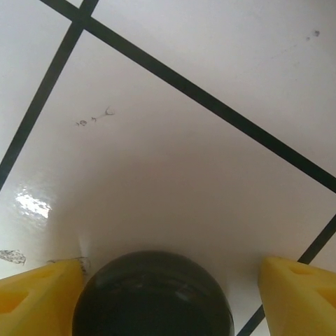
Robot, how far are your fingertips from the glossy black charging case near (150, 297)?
0.020 metres.
